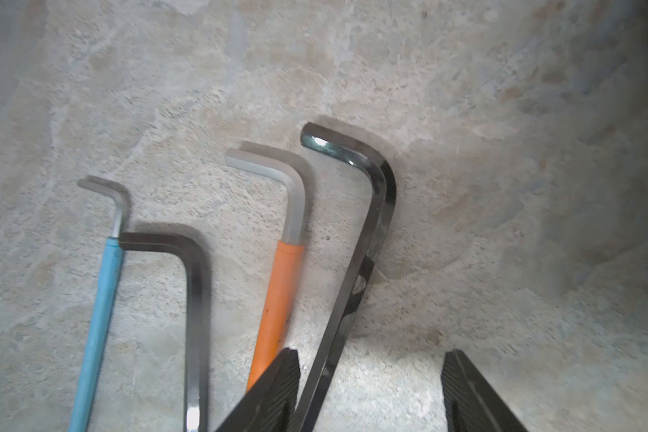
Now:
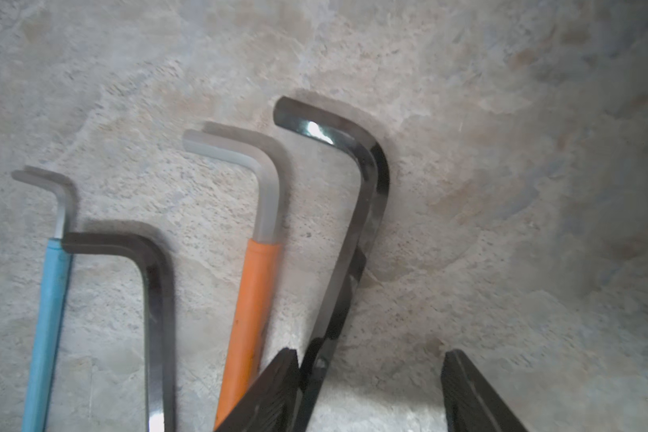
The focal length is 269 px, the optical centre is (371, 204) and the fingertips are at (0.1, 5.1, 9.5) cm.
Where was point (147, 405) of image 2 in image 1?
[185, 383]
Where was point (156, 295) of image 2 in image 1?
[196, 288]
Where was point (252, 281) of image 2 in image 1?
[279, 276]
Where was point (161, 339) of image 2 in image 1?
[198, 326]
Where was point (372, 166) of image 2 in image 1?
[382, 181]
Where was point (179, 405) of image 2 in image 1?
[211, 384]
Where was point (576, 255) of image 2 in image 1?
[555, 259]
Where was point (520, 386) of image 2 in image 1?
[508, 372]
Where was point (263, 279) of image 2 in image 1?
[288, 276]
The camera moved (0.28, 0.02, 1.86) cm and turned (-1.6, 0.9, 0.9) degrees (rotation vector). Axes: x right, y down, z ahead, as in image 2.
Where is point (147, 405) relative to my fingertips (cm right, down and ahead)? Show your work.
Same point in image 1: (185, 383)
Lens distortion: small
Without the rotation = (185, 383) rotated by (1.6, -0.9, -0.9) degrees = (185, 377)
Shift in x = 185 - 147 = 38 px
Pixels from centre = 185 - 371 = -186 px
Depth = (focal length * move right - pixels from centre * move ahead) / shift = (269 * 0.28 - (-186) * 1.86) / 38 = (75.32 - (-345.96)) / 38 = 421.28 / 38 = 11.1 cm
Right of the camera ~ -9.3 cm
Down from the camera ~ 7.8 cm
Offset = (right, down, depth) - fingertips = (-9.3, 7.8, 11.1) - (0.1, 5.1, 9.5) = (-9.4, 2.7, 1.6) cm
If I closed now, would that point be between the fingertips? no
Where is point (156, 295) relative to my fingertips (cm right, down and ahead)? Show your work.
Same point in image 1: (196, 288)
Lens distortion: small
Without the rotation = (196, 288) rotated by (1.6, -0.9, -0.9) degrees = (193, 283)
Shift in x = 193 - 156 = 37 px
Pixels from centre = 193 - 371 = -178 px
Depth = (focal length * move right - pixels from centre * move ahead) / shift = (269 * 0.28 - (-178) * 1.86) / 37 = (75.32 - (-331.08)) / 37 = 406.4 / 37 = 11.0 cm
Right of the camera ~ -8.8 cm
Down from the camera ~ 3.5 cm
Offset = (right, down, depth) - fingertips = (-8.8, 3.5, 11.0) - (0.1, 5.1, 9.5) = (-8.9, -1.6, 1.5) cm
If I closed now, would that point be between the fingertips? no
